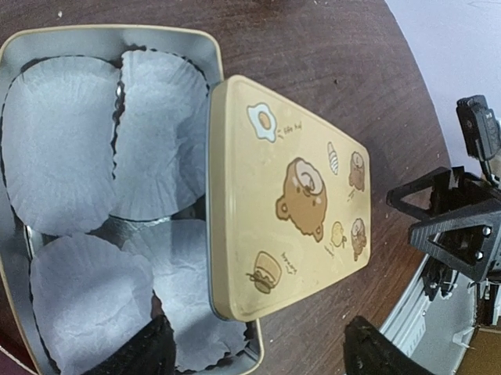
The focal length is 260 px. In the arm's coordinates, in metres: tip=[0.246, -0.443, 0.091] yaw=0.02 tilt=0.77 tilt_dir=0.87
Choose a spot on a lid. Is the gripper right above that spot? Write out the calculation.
Lid: pixel (290, 195)
Where the gripper would land: (242, 320)
Error right in the image: about 0.035 m
Error up in the image: about 0.058 m
Image right, in the arm's axes = (cos(yaw), sin(yaw)) = (cos(0.02), sin(0.02)) = (1.000, 0.020)
Image up, in the arm's axes = (-sin(yaw), cos(yaw)) = (-0.020, 1.000)
Move = error right * image right + error up * image up = 0.035 * (1.000, 0.020) + 0.058 * (-0.020, 1.000) = (0.034, 0.059) m
Target = tip + move = (0.246, -0.443) + (0.034, 0.059) = (0.280, -0.384) m
Length of the move = sqrt(0.034^2 + 0.059^2) = 0.068 m
Lined up (within 0.02 m)? 0.068 >= 0.02, so no
